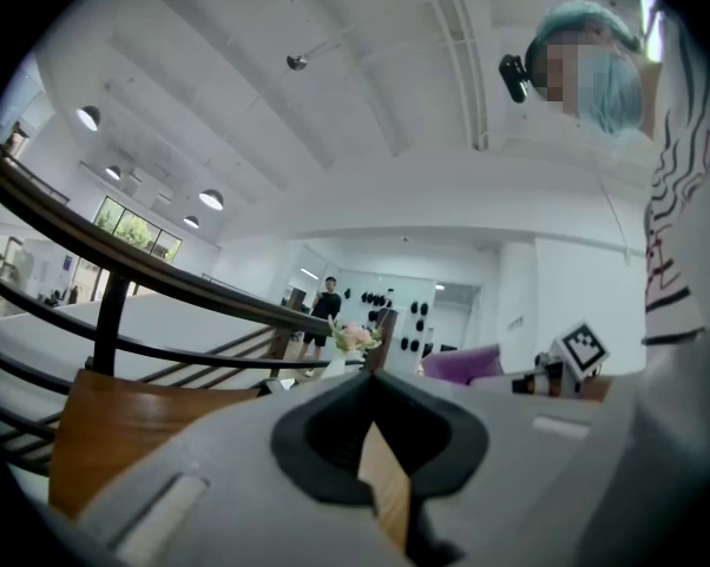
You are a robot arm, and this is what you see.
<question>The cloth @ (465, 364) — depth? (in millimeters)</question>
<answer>222 millimeters</answer>
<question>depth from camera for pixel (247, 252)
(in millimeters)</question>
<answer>4255 millimeters</answer>
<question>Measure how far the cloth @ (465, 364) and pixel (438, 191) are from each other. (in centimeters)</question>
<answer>251.7 centimeters</answer>
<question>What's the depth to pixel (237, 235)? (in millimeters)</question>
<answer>4396 millimeters</answer>
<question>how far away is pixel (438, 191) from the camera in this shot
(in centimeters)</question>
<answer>210.1 centimeters</answer>
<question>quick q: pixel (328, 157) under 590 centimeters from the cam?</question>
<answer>yes</answer>
